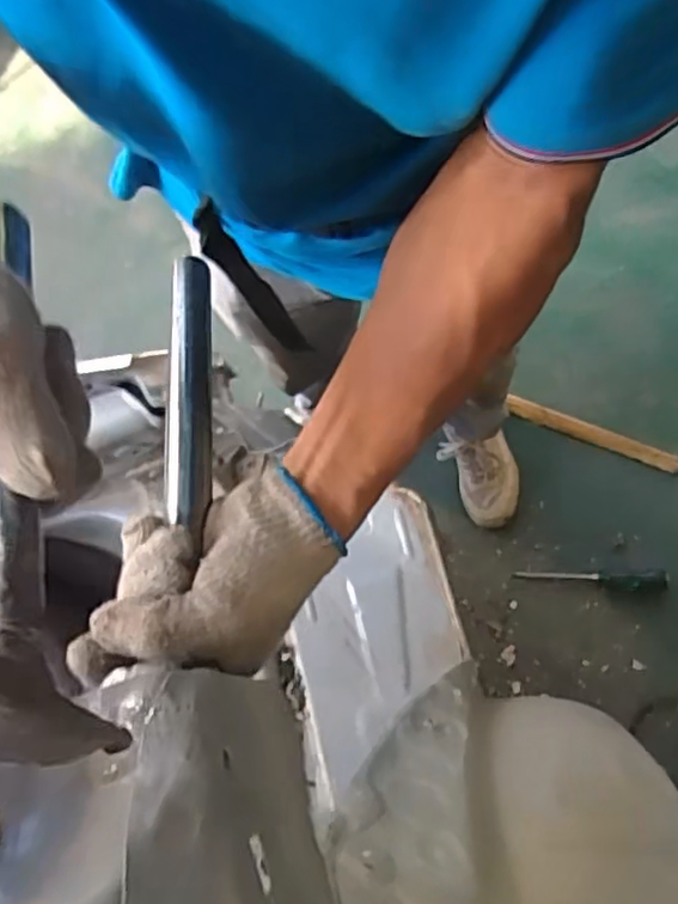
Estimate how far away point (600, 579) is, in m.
1.269
